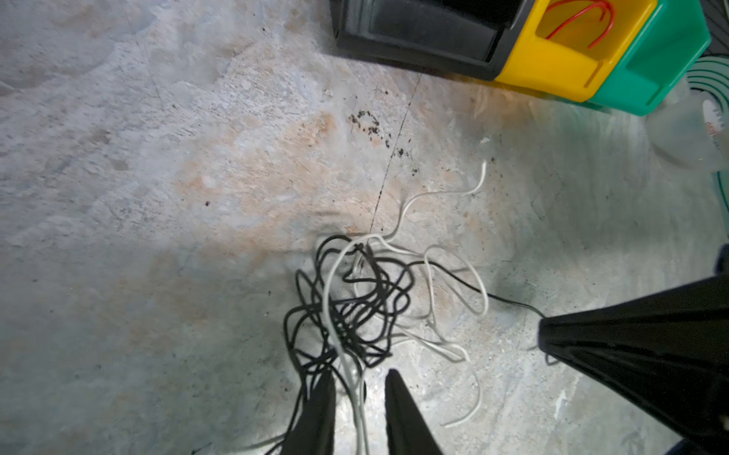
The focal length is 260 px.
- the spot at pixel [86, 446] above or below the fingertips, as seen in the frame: below
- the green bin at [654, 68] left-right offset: right: 0.309 m
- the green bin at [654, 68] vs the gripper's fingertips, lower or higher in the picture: higher
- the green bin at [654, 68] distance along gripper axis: 0.244 m
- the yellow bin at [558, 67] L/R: right
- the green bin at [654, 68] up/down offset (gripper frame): up: 0.112 m
